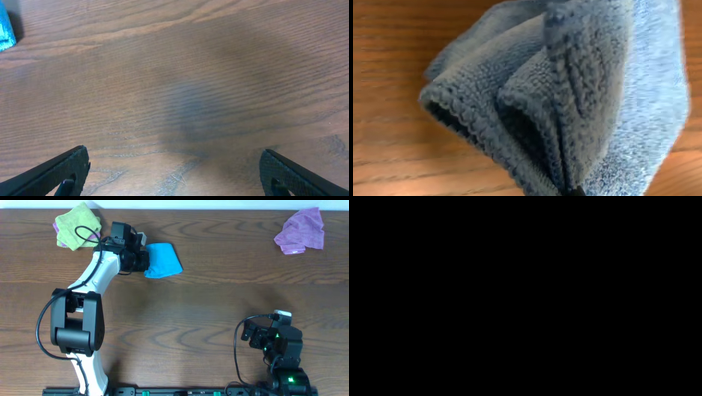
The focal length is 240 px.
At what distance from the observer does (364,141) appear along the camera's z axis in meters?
0.133

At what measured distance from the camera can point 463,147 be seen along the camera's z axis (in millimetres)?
146

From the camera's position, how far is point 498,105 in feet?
0.339

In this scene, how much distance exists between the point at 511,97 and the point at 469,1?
0.073m

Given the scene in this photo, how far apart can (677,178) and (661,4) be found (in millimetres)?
147

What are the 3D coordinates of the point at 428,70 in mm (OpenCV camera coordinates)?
(-53, -15, 139)

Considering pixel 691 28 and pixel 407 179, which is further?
pixel 691 28

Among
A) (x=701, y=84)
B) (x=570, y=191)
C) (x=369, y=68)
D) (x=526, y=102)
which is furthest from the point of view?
(x=701, y=84)

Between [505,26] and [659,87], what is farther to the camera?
[659,87]

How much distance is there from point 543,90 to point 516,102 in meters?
0.014

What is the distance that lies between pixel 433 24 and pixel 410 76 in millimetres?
31

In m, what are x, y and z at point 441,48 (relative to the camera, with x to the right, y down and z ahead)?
(-0.047, -0.027, 0.141)

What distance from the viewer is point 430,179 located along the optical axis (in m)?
0.142

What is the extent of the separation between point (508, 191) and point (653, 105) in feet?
0.418

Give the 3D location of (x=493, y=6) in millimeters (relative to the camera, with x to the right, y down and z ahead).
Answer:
(-20, -54, 148)

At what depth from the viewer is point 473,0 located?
0.475 feet

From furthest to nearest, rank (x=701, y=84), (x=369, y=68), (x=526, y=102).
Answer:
(x=701, y=84), (x=369, y=68), (x=526, y=102)

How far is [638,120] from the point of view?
17.9 centimetres

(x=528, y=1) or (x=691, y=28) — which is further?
(x=691, y=28)

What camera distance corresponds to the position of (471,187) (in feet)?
0.487

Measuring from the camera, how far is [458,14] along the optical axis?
14.3 centimetres

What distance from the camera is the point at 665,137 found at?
0.619 ft
